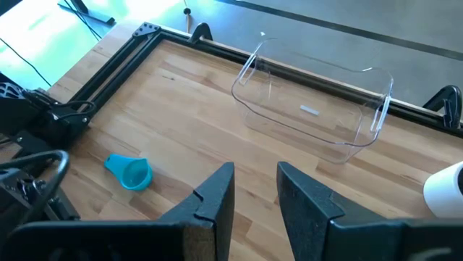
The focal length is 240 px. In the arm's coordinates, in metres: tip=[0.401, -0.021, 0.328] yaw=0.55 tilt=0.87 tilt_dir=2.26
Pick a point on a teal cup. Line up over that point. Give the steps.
Teal cup: pixel (130, 172)
Spot straight below the gripper: (273, 235)
Gap right in the picture ≈ -0.277 m
Gap up in the picture ≈ 0.115 m
Picture right, in the arm's axes = (cos(yaw), sin(yaw)) = (cos(0.55), sin(0.55)) = (0.853, 0.523)
Picture up, in the arm's axes = (-sin(yaw), cos(yaw)) = (-0.523, 0.853)
Move = gap right × picture right + gap up × picture up = -0.277 × (0.853, 0.523) + 0.115 × (-0.523, 0.853) = (-0.296, -0.047) m
Goal = tip + move = (0.401, -0.021) + (-0.296, -0.047) = (0.105, -0.068) m
Length of the move = √((-0.296)² + (-0.047)²) = 0.300 m
Lined up before moving (within 0.02 m)? 0.300 ≥ 0.02, so no
